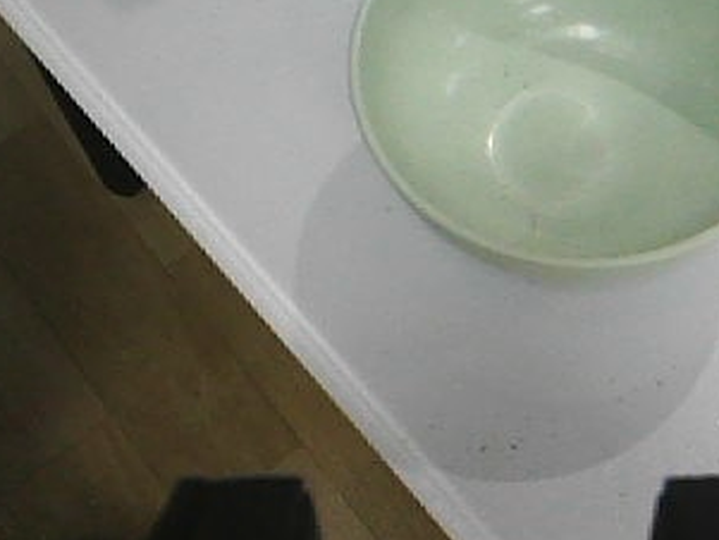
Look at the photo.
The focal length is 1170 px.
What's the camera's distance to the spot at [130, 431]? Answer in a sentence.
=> I'd say 4.0 feet.
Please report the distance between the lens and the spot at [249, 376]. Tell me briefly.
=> Maybe 4.0 feet.
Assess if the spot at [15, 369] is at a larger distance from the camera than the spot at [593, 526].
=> Yes.
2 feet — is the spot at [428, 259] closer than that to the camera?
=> Yes.
